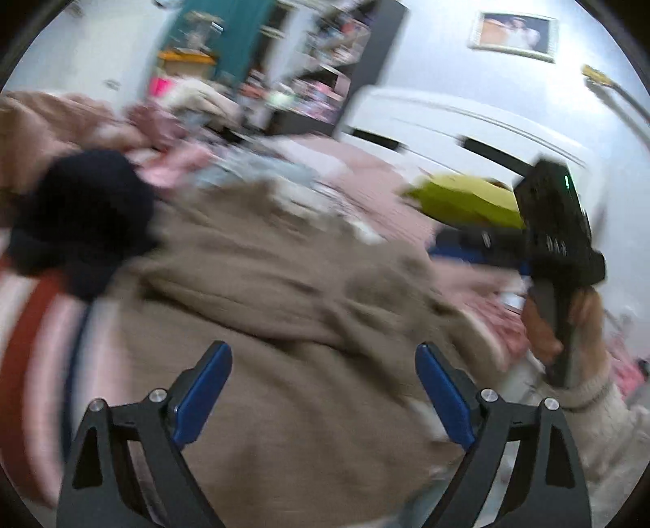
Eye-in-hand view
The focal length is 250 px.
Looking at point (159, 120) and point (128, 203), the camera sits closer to point (128, 203).
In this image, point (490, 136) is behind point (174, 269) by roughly 49.7 centimeters.
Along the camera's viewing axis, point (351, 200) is 78.3 centimeters out.
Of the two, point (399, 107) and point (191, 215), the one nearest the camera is point (191, 215).
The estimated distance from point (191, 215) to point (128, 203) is 8.7 centimeters.
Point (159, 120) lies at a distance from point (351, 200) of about 81.7 centimeters.
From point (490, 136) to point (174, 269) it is 107.5 centimeters.
